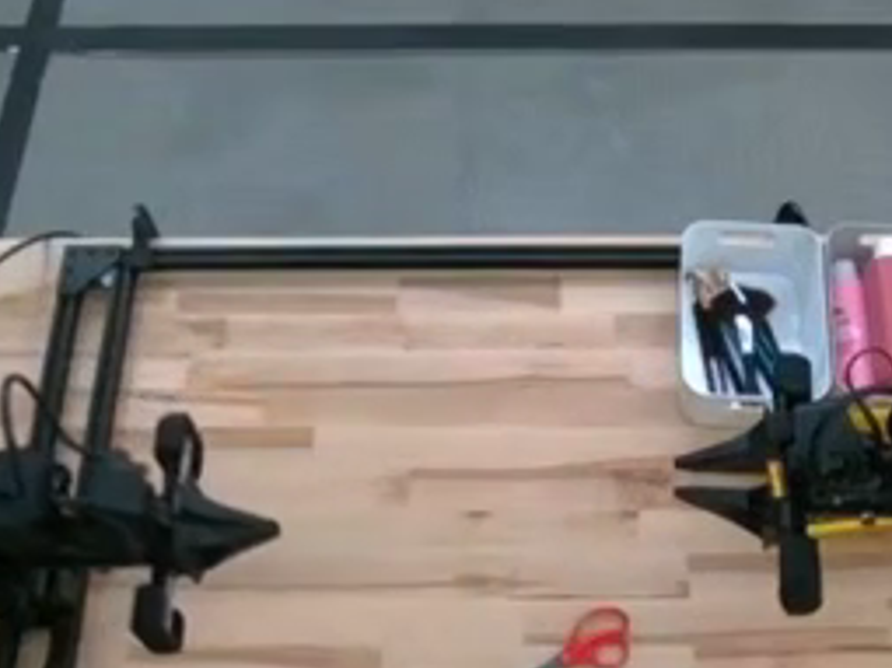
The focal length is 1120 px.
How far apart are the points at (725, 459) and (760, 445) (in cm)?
3.0
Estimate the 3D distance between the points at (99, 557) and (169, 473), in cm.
8.3
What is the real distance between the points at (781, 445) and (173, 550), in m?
0.465
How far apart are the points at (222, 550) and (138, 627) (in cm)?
9.5
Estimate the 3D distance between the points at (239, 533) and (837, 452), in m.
0.454
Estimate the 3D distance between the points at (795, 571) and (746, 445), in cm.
10.9
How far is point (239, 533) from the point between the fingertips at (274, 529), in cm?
2.8
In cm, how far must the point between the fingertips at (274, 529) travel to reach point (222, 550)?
4.4
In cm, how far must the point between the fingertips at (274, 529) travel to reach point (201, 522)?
5.8
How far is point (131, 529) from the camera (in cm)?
81.7
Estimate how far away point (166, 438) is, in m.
0.889
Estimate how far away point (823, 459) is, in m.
0.732
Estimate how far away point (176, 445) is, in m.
0.886
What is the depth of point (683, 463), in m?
0.833
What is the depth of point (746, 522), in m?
0.819
